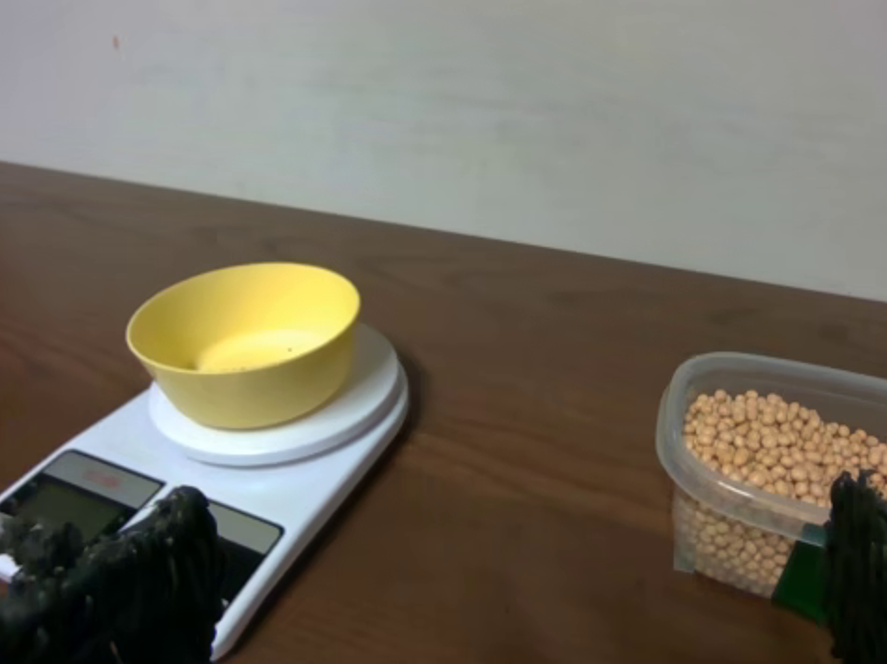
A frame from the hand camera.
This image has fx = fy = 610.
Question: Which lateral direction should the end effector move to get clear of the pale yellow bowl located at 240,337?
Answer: right

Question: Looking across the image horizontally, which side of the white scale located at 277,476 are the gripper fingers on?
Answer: right

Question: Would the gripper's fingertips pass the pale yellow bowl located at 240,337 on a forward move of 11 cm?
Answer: no

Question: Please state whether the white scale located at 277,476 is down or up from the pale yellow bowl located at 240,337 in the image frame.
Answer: down

